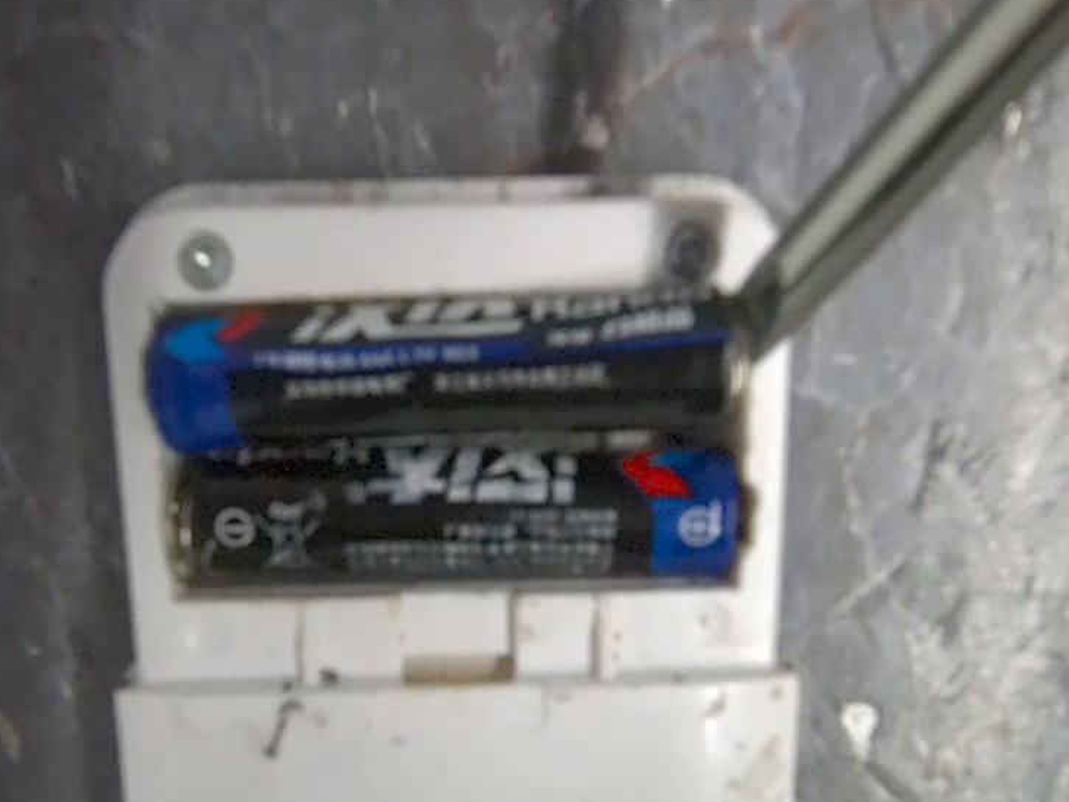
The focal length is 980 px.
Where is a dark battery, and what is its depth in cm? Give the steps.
Position in the image: (257, 373)
Endpoints: (147, 381), (742, 356)
Size in pixels = √((742 − 147)² + (381 − 356)²) = 596 px
True size ≈ 4.3 cm
Depth = focal length × true size / size in pixels = 980 × 4.3 / 596 = 7.1 cm
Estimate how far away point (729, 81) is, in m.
0.08
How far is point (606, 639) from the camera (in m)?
0.08
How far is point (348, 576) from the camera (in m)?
0.07
